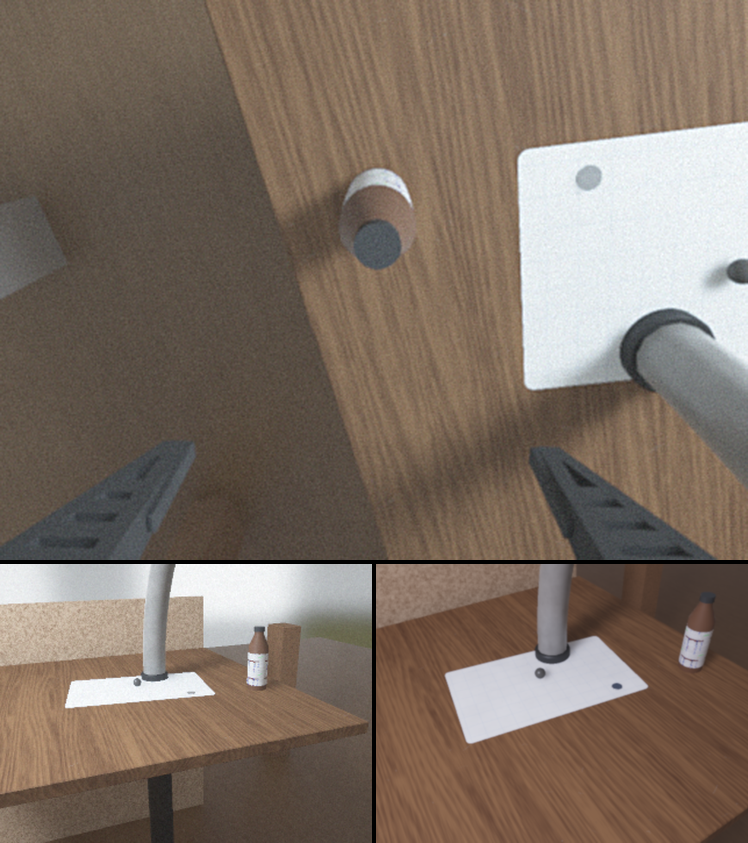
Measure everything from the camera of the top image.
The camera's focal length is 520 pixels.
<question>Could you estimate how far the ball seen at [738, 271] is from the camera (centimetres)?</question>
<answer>Approx. 49.2 cm.</answer>
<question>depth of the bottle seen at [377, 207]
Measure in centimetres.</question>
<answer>Approx. 34.7 cm.</answer>
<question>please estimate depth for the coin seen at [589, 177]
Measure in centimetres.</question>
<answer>Approx. 48.3 cm.</answer>
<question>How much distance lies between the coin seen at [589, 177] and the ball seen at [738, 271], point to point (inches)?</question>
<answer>Approx. 6.7 in.</answer>
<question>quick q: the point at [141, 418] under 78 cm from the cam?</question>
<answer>No.</answer>
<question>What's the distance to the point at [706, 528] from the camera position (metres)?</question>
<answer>Approx. 0.620 m.</answer>
